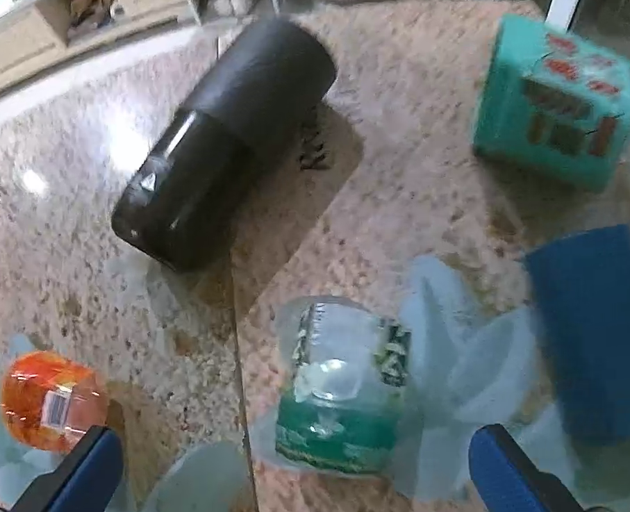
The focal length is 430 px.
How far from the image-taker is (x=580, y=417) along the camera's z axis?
0.616 feet

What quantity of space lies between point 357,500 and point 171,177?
19.4cm

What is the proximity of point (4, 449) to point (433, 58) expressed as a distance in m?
0.428

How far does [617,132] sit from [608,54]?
48 mm

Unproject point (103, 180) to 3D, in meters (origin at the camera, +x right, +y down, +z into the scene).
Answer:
(-0.156, -0.060, 0.288)

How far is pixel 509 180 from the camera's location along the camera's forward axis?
24.8 cm

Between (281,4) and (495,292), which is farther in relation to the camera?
(281,4)

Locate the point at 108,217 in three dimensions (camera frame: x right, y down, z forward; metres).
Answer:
(-0.144, -0.030, 0.275)

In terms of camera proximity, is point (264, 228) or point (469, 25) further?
point (469, 25)

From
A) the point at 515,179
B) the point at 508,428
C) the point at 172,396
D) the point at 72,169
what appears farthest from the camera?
the point at 72,169

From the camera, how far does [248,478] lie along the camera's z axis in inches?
7.96

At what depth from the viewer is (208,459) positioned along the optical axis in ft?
0.682

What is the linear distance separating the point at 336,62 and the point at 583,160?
7.38 inches

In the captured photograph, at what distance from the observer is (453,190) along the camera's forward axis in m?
0.249

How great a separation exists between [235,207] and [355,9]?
0.700 feet

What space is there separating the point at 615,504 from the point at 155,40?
1820 millimetres

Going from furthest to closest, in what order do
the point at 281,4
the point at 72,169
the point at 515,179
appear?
1. the point at 281,4
2. the point at 72,169
3. the point at 515,179

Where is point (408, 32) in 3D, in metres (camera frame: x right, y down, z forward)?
(0.075, -0.182, 0.306)

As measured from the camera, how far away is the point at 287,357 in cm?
22.4

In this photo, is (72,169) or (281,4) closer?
(72,169)

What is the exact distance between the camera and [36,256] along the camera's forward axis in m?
0.273

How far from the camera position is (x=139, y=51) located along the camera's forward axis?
1.447m

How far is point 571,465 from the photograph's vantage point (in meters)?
0.182
